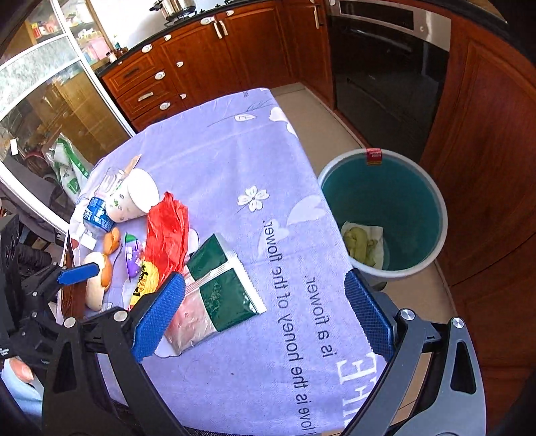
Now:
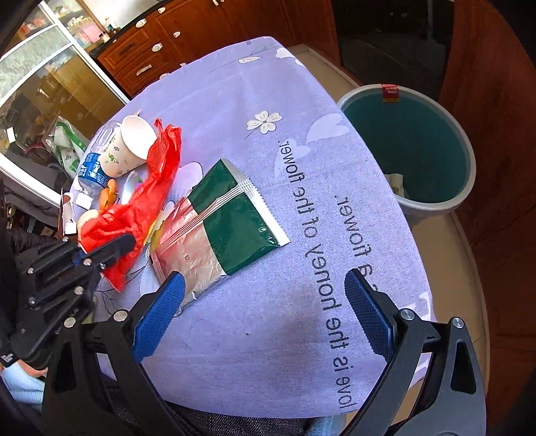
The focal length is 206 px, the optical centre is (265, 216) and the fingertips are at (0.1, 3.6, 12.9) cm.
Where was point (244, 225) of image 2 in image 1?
[232, 294]
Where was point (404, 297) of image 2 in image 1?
[353, 355]
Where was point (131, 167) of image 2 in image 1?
[132, 215]
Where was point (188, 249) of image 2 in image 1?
[187, 308]
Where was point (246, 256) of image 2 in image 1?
[233, 318]
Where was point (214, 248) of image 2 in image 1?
[208, 310]
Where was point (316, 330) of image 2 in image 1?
[283, 374]
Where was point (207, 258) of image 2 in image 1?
[203, 317]
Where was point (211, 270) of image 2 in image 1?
[205, 327]
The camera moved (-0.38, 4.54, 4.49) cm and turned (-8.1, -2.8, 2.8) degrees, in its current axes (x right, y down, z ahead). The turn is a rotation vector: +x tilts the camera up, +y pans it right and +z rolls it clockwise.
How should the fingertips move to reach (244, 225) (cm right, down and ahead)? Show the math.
In image 1: (232, 294)
Lens distortion: too large to triangulate
Depth by eye ≈ 16.1 cm
Right of the camera = (x - centre x) × depth / focal length = (244 - 265) × 16.1 / 206 = -1.6 cm
Down from the camera = (y - centre y) × depth / focal length = (225 - 216) × 16.1 / 206 = 0.7 cm
Offset = (right, down, depth) - fingertips = (-1.6, 0.7, 16.1) - (0.1, 3.6, 12.9) = (-1.7, -2.9, 3.2) cm
Between the fingers? no
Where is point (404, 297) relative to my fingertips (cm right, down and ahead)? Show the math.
In image 1: (353, 355)
Lens distortion: too large to triangulate
Depth by eye ≈ 11.3 cm
Right of the camera ≈ 9.9 cm
Down from the camera ≈ 5.7 cm
Offset = (right, down, depth) - fingertips = (9.9, 5.7, 11.3) - (0.1, 3.6, 12.9) = (9.8, 2.1, -1.6) cm
Between the fingers? no
